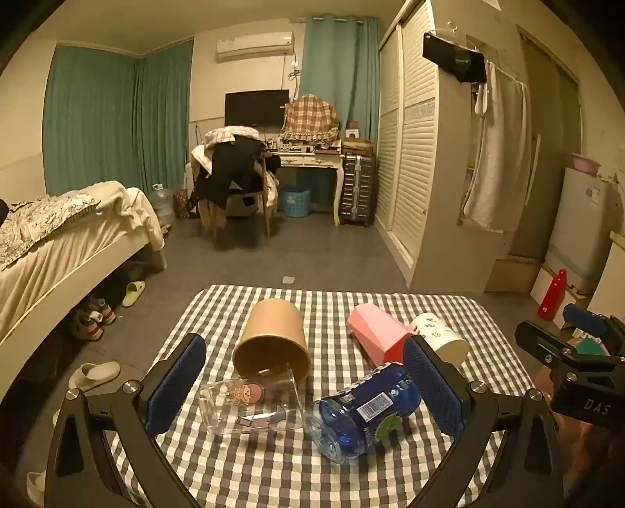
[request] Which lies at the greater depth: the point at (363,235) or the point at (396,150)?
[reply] Farther: the point at (363,235)
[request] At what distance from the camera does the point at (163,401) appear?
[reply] Its depth is about 0.06 m.
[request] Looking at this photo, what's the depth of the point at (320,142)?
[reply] That's 2.20 m.
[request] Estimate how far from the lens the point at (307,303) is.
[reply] Somewhere near 0.42 m.
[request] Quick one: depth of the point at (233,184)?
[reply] Roughly 1.53 m from the viewpoint.
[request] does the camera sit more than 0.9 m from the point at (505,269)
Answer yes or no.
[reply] Yes.
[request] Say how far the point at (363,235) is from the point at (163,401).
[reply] They're about 2.20 m apart.
